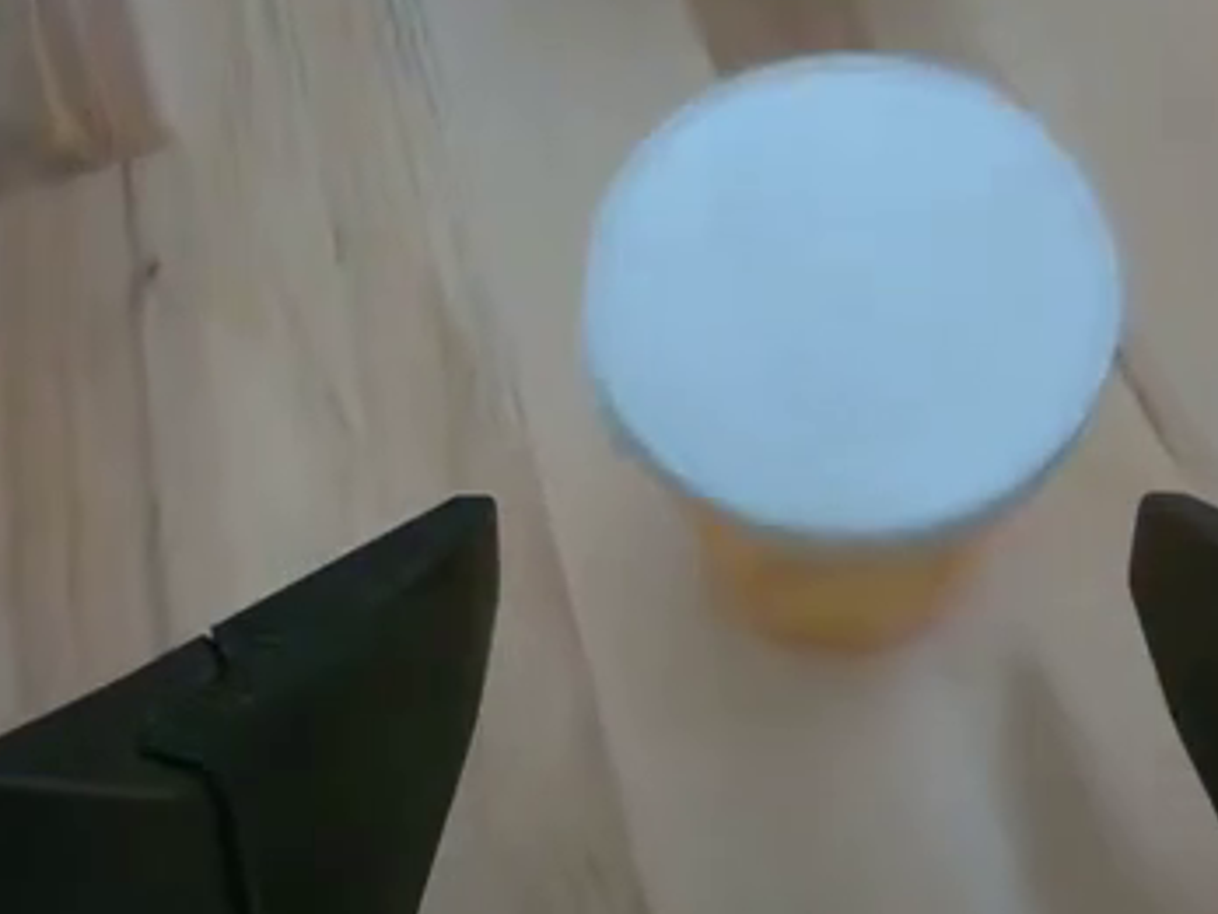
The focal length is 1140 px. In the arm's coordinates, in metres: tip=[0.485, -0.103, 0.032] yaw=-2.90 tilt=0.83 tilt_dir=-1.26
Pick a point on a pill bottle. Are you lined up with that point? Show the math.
Pill bottle: pixel (848, 337)
Going straight down, the gripper lands at: (822, 538)
Error right in the picture ≈ 0.002 m
Error up in the picture ≈ 0.010 m
Picture right, in the arm's axes = (cos(yaw), sin(yaw)) = (cos(-2.90), sin(-2.90)) = (-0.971, -0.239)
Picture up, in the arm's axes = (-sin(yaw), cos(yaw)) = (0.239, -0.971)
Move = error right * picture right + error up * picture up = 0.002 * (-0.971, -0.239) + 0.010 * (0.239, -0.971) = (0.000, -0.010) m
New position = tip + move = (0.485, -0.103) + (0.000, -0.010) = (0.485, -0.113) m
Length of the move = sqrt(0.000^2 + (-0.010)^2) = 0.010 m
Lined up (within 0.02 m)? 0.010 < 0.02, so yes
